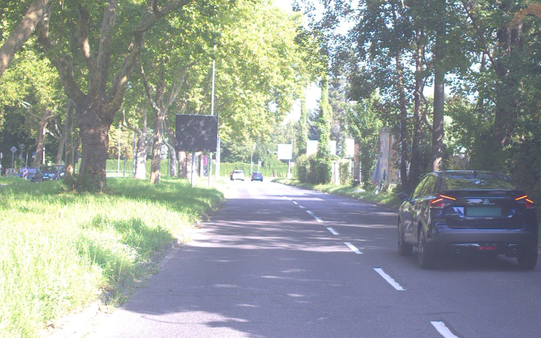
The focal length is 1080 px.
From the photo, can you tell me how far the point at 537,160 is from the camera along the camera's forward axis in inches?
987

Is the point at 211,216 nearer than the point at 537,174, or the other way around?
the point at 537,174

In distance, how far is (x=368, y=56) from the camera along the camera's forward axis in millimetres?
47807

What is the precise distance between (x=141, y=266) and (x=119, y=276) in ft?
4.59

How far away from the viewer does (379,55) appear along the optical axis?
4616 centimetres

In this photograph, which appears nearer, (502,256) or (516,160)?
(502,256)

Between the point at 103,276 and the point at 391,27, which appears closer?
the point at 103,276

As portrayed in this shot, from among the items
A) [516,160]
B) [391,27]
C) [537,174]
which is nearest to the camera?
[537,174]

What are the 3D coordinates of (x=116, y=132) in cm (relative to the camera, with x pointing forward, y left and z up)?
(3623, 513, 122)

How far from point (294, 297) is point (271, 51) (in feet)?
139

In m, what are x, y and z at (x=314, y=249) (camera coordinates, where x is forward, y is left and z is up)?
(20.85, -0.84, -1.53)

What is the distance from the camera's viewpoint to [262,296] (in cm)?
1340

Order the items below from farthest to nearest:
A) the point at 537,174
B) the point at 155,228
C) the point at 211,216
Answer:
the point at 211,216 > the point at 537,174 > the point at 155,228

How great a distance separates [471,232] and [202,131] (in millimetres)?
48835

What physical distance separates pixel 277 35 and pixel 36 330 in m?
50.1

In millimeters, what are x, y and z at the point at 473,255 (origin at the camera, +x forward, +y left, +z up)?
(16005, -2995, -1272)

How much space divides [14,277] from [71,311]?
0.69 m

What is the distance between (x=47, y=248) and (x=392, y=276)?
567 centimetres

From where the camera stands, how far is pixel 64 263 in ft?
38.4

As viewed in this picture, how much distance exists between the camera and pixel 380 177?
60.0m

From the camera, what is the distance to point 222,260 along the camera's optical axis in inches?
722

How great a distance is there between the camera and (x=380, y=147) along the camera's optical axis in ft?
195

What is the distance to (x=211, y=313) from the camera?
11896 mm
